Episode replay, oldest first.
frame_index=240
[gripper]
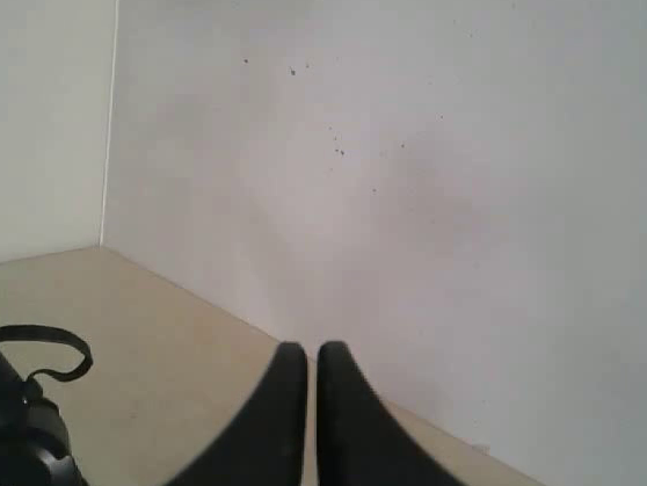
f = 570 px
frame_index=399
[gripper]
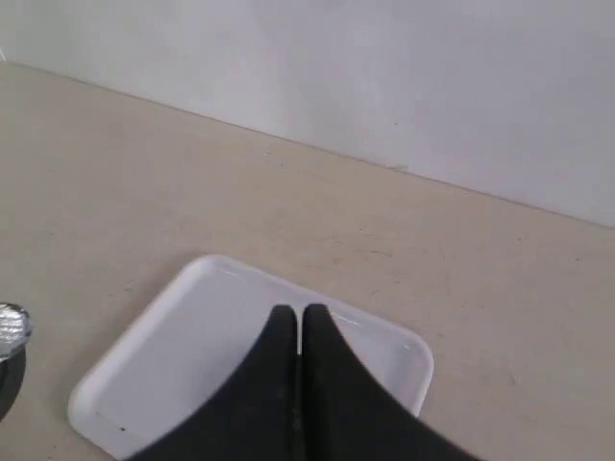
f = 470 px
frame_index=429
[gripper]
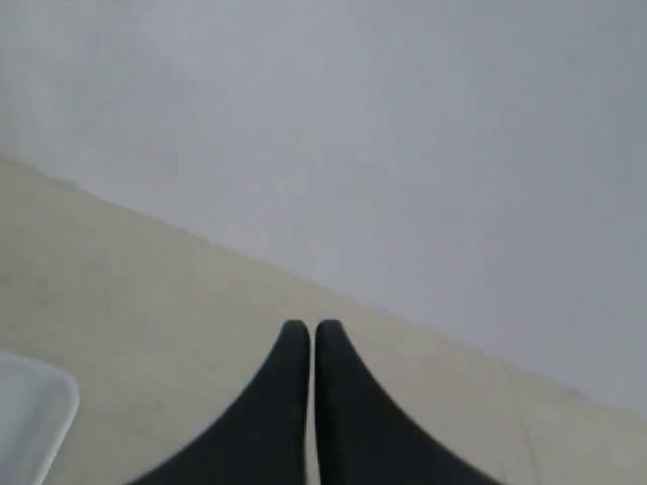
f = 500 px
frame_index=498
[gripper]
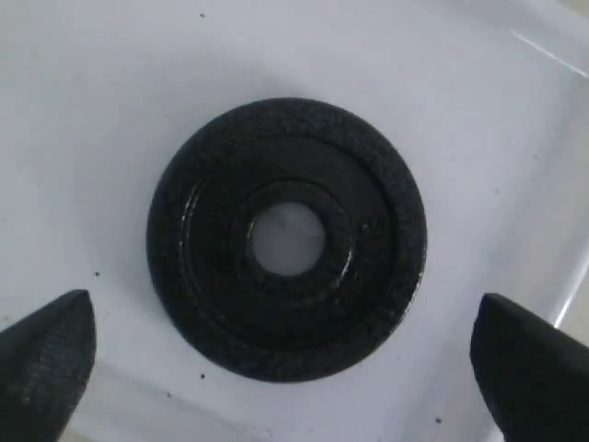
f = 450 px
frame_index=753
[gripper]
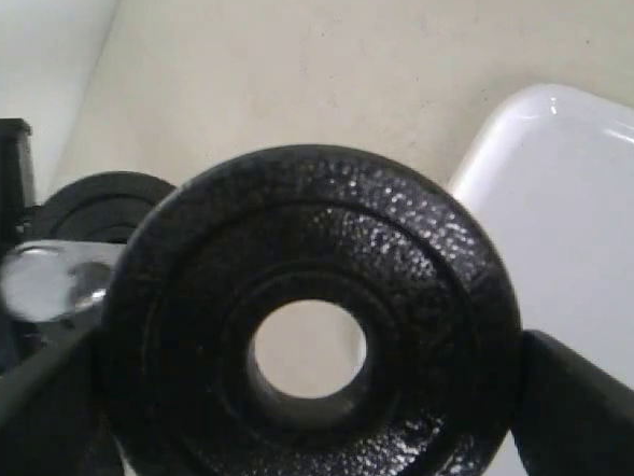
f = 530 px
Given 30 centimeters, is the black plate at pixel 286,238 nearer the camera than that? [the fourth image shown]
Yes.
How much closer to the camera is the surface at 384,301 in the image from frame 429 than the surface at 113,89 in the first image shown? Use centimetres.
44.4 centimeters.
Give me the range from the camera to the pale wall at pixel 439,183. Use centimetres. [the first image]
72.0 centimeters.
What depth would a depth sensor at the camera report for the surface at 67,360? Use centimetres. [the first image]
75.5 centimeters.
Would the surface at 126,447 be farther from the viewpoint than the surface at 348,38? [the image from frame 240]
No.
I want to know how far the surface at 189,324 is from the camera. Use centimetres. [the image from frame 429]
50.2 centimeters.
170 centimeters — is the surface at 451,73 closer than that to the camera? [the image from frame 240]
Yes.
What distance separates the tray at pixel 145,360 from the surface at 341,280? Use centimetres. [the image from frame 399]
20.2 centimeters.
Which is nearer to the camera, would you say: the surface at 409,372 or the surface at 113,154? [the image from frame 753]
The surface at 409,372.
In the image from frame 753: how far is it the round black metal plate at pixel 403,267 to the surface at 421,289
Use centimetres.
0.5 centimeters.
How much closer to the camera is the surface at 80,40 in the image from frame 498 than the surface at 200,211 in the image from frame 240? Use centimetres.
83.2 centimeters.
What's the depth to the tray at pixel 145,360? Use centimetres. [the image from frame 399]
43.3 centimeters.
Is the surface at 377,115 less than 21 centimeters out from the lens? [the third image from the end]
No.
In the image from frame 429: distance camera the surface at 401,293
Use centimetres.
62.2 centimeters.
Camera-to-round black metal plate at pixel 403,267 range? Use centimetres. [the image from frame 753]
9.1 centimeters.
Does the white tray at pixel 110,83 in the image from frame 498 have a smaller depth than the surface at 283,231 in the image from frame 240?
Yes.
